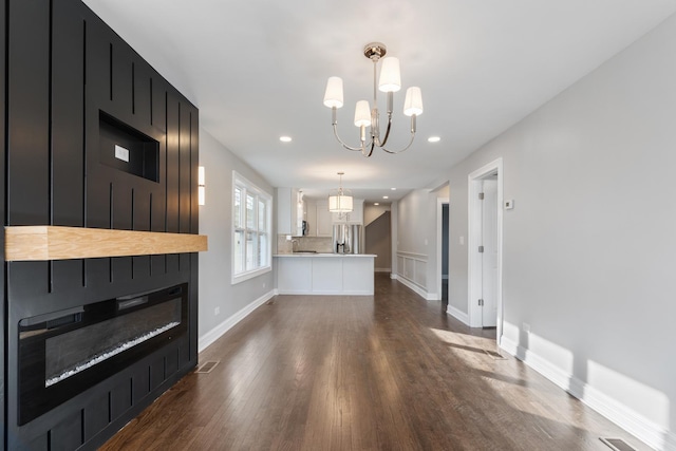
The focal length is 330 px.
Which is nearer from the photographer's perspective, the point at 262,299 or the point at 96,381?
the point at 96,381

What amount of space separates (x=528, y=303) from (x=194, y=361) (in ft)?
10.4

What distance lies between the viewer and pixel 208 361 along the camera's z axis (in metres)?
3.22

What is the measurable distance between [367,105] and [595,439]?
247 centimetres

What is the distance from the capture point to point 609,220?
7.33 feet

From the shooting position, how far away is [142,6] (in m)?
1.76

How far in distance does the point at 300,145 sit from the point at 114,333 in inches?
113

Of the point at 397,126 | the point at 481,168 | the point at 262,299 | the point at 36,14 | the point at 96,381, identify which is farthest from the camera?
the point at 262,299

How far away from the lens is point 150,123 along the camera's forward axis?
2.35 meters

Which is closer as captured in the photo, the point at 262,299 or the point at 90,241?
the point at 90,241

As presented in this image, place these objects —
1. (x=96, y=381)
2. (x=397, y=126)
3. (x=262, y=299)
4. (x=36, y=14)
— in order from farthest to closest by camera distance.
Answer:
(x=262, y=299), (x=397, y=126), (x=96, y=381), (x=36, y=14)

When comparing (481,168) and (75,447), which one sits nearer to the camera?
(75,447)

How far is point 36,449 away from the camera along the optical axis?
1.52 meters

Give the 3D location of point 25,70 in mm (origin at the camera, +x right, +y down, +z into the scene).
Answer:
(-1367, -680, 1463)

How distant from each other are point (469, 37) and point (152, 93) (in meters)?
2.15

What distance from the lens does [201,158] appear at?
3576 mm

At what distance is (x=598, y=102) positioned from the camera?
7.70 feet

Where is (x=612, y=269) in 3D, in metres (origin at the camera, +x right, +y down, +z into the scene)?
(1.81, 0.29, 2.21)

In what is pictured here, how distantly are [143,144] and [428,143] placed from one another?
120 inches

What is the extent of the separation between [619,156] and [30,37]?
3.29m

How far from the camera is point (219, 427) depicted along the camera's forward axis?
2109 mm

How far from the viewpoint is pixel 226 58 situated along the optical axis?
2.24 metres

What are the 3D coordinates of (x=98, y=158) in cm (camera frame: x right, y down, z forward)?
(-136, -38, 189)
